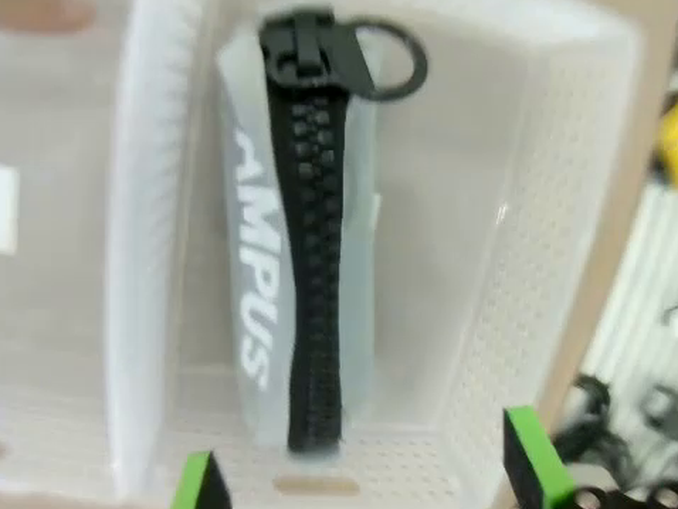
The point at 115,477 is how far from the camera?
23.6 centimetres.
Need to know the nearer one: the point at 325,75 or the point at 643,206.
The point at 325,75.
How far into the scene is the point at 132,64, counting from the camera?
17.7 centimetres.
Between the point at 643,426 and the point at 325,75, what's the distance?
62.4 centimetres.
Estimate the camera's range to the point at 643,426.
56.4 centimetres.
